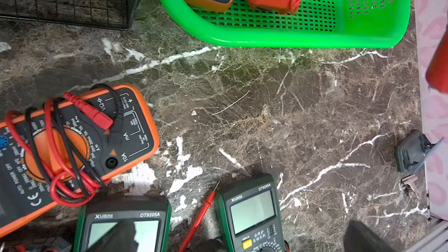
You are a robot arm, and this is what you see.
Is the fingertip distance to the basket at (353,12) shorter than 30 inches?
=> Yes.
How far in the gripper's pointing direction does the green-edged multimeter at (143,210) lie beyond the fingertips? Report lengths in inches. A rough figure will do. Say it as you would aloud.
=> Four inches.
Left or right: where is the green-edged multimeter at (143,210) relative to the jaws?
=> Left.
